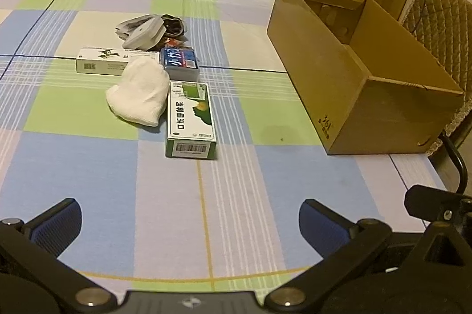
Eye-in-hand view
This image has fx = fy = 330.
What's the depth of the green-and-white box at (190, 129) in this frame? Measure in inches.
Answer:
15.0 inches
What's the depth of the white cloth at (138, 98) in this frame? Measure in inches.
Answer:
16.2 inches
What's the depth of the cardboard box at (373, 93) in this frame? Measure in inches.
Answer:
13.9 inches
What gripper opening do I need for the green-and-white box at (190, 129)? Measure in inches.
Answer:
2.1 inches
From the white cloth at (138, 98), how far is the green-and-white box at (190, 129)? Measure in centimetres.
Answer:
8.1 centimetres
